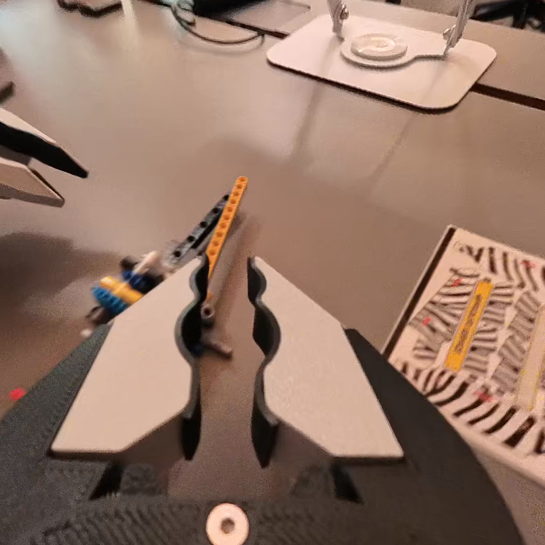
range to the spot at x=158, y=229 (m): 0.263
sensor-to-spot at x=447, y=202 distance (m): 0.292
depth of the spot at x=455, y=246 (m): 0.263
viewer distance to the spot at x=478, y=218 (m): 0.282
